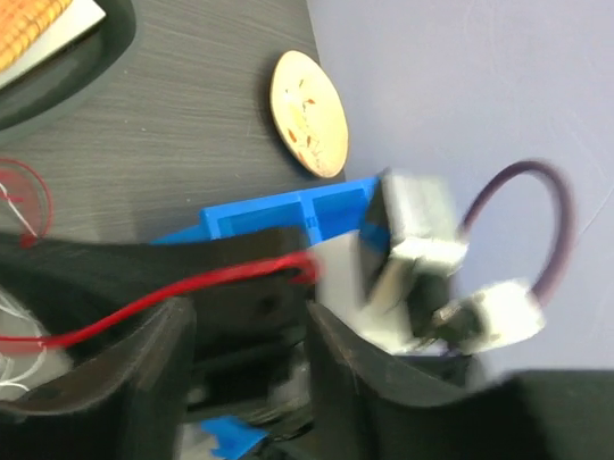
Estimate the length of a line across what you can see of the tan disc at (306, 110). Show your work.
Physical span ≈ 19.7 cm
Edge pixels: (288, 53), (329, 177)
Apparent span = sqrt((329 - 288)^2 + (177 - 53)^2) = 131 px
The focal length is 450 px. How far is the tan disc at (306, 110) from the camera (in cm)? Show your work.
Depth = focal length * physical span / apparent span = 450 * 19.7 / 131 = 67.7 cm
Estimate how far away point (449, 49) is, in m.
0.703
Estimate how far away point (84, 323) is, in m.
0.177
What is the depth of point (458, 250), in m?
0.147
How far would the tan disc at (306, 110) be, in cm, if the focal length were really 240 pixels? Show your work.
Depth = focal length * physical span / apparent span = 240 * 19.7 / 131 = 36.1 cm
